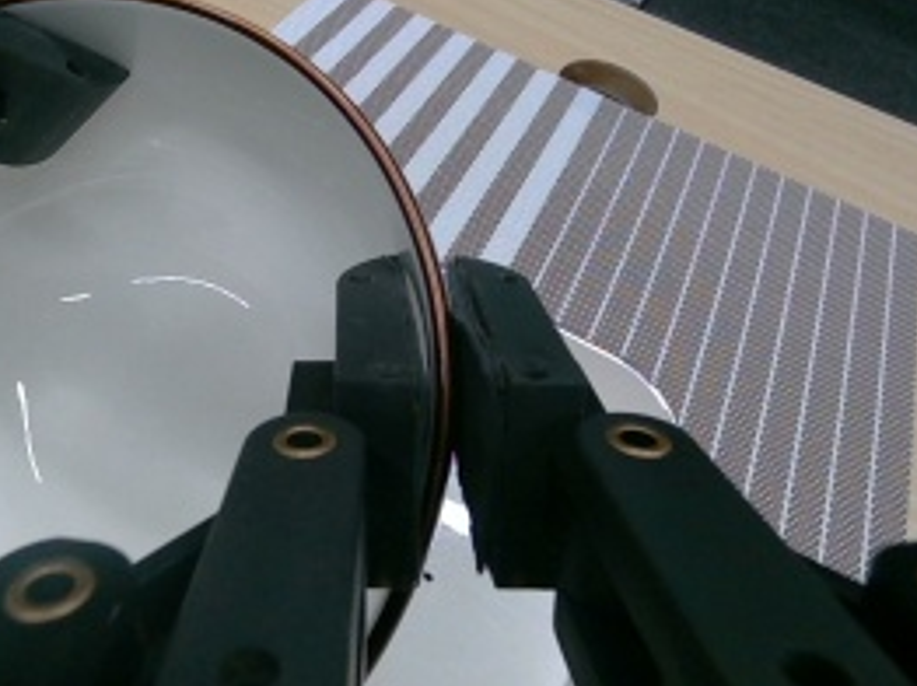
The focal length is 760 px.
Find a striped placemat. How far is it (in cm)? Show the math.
Position in the image: (708, 267)
Endpoints: (387, 2), (909, 436)
Apparent size = sqrt((909 - 387)^2 + (436 - 2)^2) = 679 px
Real size ≈ 28.9 cm
Depth = focal length * real size / apparent size = 760 * 28.9 / 679 = 32.3 cm
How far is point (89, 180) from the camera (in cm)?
13.4
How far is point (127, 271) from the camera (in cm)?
14.0
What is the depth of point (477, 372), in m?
0.078
